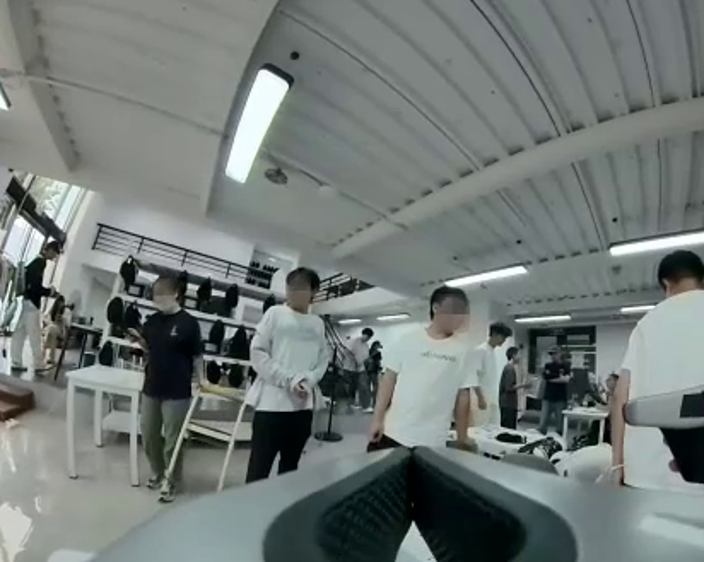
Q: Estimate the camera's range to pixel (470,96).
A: about 155.7 cm
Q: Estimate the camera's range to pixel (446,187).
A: about 244.2 cm
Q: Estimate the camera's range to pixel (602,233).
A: about 228.9 cm
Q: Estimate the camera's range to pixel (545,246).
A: about 298.9 cm
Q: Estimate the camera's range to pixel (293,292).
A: about 167.4 cm
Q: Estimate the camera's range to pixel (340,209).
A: about 337.2 cm
